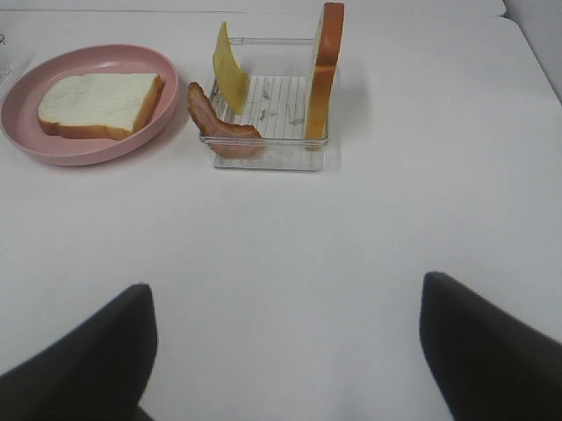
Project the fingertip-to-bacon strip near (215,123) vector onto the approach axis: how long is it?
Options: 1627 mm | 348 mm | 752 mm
348 mm
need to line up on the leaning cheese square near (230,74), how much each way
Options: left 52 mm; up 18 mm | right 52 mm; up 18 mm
left 52 mm; up 18 mm
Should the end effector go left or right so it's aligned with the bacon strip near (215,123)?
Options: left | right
left
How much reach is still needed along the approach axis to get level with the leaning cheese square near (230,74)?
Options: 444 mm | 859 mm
444 mm
